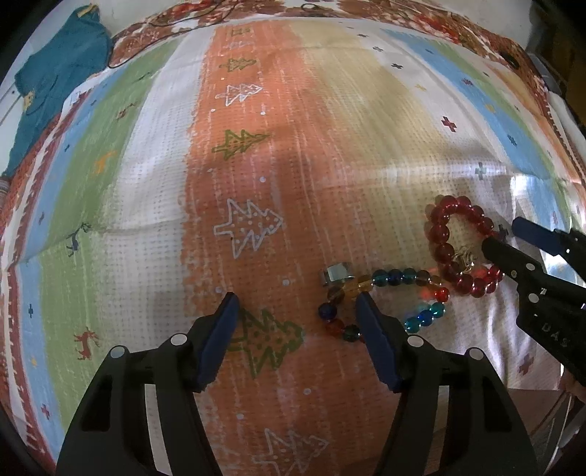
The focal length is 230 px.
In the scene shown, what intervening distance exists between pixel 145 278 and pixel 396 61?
0.342 metres

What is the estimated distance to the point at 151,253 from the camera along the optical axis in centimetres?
11.5

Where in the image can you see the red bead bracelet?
(462, 245)

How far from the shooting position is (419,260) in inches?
4.65

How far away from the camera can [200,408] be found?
0.085 m

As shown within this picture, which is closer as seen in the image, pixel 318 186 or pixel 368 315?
pixel 368 315

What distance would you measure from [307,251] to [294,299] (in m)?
0.027

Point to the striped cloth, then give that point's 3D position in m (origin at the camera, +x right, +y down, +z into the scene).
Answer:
(256, 165), at (-0.026, -0.049, 0.137)

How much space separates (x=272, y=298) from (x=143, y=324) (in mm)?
78

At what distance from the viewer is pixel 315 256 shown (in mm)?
120

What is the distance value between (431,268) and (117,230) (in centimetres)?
20.5

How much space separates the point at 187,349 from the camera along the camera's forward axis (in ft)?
0.221

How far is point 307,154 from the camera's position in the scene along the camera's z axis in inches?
5.50

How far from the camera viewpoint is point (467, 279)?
0.110 meters

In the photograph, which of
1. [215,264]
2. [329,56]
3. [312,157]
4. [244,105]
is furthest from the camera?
[329,56]

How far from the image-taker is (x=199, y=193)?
0.131 metres

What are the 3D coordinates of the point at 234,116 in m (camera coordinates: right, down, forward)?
(-0.049, -0.099, 0.154)

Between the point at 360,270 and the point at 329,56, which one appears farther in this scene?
the point at 329,56

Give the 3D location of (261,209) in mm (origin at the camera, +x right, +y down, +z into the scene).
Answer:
(-20, -19, 129)

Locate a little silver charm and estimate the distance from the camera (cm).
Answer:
(335, 273), 11.4 cm

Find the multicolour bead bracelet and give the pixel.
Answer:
[388, 304]
